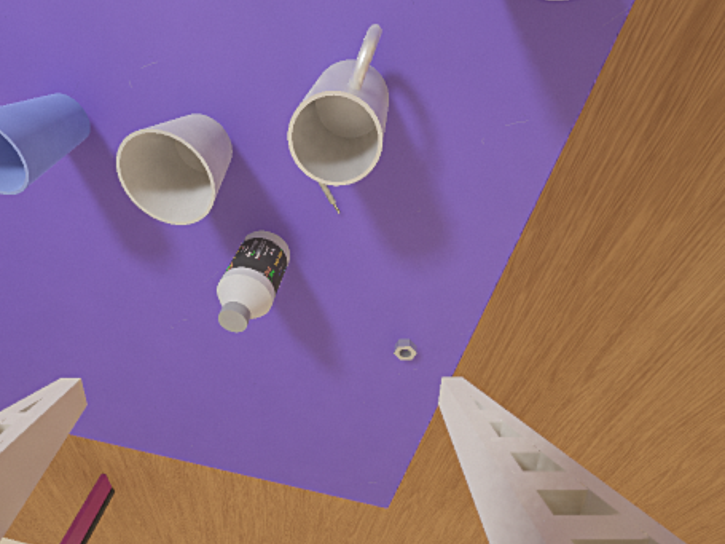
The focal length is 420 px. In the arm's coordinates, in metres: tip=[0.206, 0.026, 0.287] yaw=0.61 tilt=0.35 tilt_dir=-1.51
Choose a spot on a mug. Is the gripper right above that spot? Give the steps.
Mug: pixel (341, 122)
Where the gripper would land: (376, 57)
Error right in the picture ≈ -0.027 m
Error up in the picture ≈ -0.056 m
Picture right, in the arm's axes = (cos(yaw), sin(yaw)) = (cos(0.61), sin(0.61)) = (0.820, 0.573)
Picture up, in the arm's axes = (-sin(yaw), cos(yaw)) = (-0.573, 0.820)
Move = error right × picture right + error up × picture up = -0.027 × (0.820, 0.573) + (-0.056) × (-0.573, 0.820) = (0.010, -0.061) m
Goal = tip + move = (0.206, 0.026) + (0.010, -0.061) = (0.216, -0.035) m
Distance to move = √(0.010² + (-0.061)²) = 0.062 m
Lined up (within 0.02 m)? 0.062 ≥ 0.02, so no
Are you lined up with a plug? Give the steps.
Plug: pixel (329, 195)
Where the gripper would land: (376, 57)
Error right in the picture ≈ -0.036 m
Error up in the picture ≈ -0.131 m
Picture right, in the arm's axes = (cos(yaw), sin(yaw)) = (cos(0.61), sin(0.61)) = (0.820, 0.573)
Picture up, in the arm's axes = (-sin(yaw), cos(yaw)) = (-0.573, 0.820)
Move = error right × picture right + error up × picture up = -0.036 × (0.820, 0.573) + (-0.131) × (-0.573, 0.820) = (0.046, -0.128) m
Goal = tip + move = (0.206, 0.026) + (0.046, -0.128) = (0.252, -0.102) m
Distance to move = √(0.046² + (-0.128)²) = 0.136 m
Lined up (within 0.02 m)? 0.136 ≥ 0.02, so no
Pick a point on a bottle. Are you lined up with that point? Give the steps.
Bottle: pixel (252, 279)
Where the gripper would land: (376, 57)
Error right in the picture ≈ -0.100 m
Error up in the picture ≈ -0.192 m
Picture right, in the arm's axes = (cos(yaw), sin(yaw)) = (cos(0.61), sin(0.61)) = (0.820, 0.573)
Picture up, in the arm's axes = (-sin(yaw), cos(yaw)) = (-0.573, 0.820)
Move = error right × picture right + error up × picture up = -0.100 × (0.820, 0.573) + (-0.192) × (-0.573, 0.820) = (0.028, -0.215) m
Goal = tip + move = (0.206, 0.026) + (0.028, -0.215) = (0.234, -0.189) m
Distance to move = √(0.028² + (-0.215)²) = 0.217 m
Lined up (within 0.02 m)? 0.217 ≥ 0.02, so no
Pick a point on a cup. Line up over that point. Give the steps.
Cup: pixel (174, 168)
Where the gripper would land: (376, 57)
Error right in the picture ≈ -0.197 m
Error up in the picture ≈ -0.110 m
Picture right, in the arm's axes = (cos(yaw), sin(yaw)) = (cos(0.61), sin(0.61)) = (0.820, 0.573)
Picture up, in the arm's axes = (-sin(yaw), cos(yaw)) = (-0.573, 0.820)
Move = error right × picture right + error up × picture up = -0.197 × (0.820, 0.573) + (-0.110) × (-0.573, 0.820) = (-0.099, -0.203) m
Goal = tip + move = (0.206, 0.026) + (-0.099, -0.203) = (0.107, -0.177) m
Distance to move = √((-0.099)² + (-0.203)²) = 0.226 m
Lined up already (within 0.02 m)? 0.226 ≥ 0.02, so no
